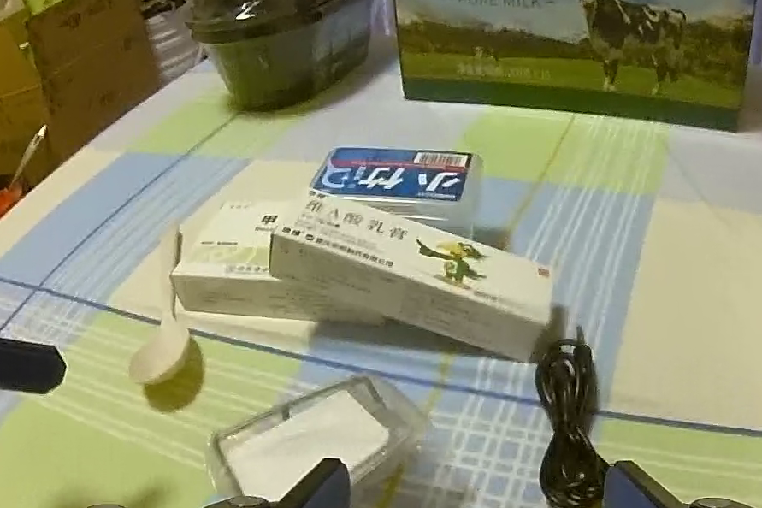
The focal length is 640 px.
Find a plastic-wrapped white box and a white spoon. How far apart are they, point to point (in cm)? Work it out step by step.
Plastic-wrapped white box: at (475, 293), depth ≈ 27.3 cm
White spoon: at (161, 355), depth ≈ 30.0 cm
Gap in the image plane ≈ 16.2 cm
Depth gap = 30.0 - 27.3 = 2.7 cm
Total distance = sqrt(gap in the image plane^2 + depth gap^2) = sqrt(16.2^2 + 2.7^2) = 16.4 cm
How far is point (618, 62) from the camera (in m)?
0.440
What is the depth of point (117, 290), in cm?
34.9
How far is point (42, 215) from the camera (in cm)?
42.6
